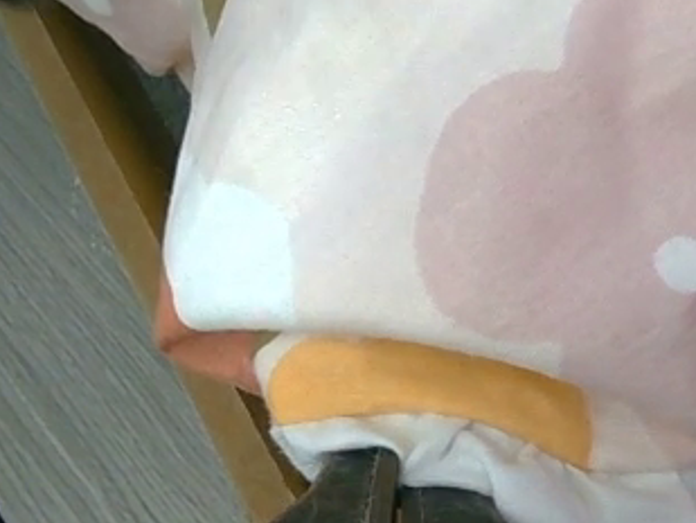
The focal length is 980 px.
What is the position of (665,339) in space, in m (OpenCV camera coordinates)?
(0.039, 0.009, 0.115)

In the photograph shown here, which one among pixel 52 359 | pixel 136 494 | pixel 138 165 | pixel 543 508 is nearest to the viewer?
pixel 543 508

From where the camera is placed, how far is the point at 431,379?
118mm

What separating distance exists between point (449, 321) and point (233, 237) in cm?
3.3

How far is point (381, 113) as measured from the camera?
12.3cm

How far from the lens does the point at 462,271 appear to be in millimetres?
116

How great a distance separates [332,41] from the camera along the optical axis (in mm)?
127

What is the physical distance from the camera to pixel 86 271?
35.4cm

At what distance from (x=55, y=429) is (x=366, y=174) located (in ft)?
0.799

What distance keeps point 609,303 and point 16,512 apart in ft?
0.877

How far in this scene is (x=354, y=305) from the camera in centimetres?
12.1

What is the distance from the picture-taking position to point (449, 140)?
0.119 m

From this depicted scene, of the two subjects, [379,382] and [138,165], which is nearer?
[379,382]

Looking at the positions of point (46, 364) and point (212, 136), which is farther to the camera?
point (46, 364)

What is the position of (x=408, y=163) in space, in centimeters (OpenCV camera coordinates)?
(0.8, -1.2, 12.1)

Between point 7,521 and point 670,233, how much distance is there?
0.907 feet

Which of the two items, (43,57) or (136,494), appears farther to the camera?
(136,494)

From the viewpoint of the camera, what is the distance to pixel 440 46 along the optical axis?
121mm

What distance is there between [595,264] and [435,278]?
0.019m

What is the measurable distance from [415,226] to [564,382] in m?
0.026

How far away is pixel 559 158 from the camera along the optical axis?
0.116 meters

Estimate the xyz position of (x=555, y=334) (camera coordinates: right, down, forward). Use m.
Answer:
(0.025, 0.009, 0.114)

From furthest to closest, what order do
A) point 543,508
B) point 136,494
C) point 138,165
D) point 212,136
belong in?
point 136,494 > point 138,165 > point 212,136 > point 543,508
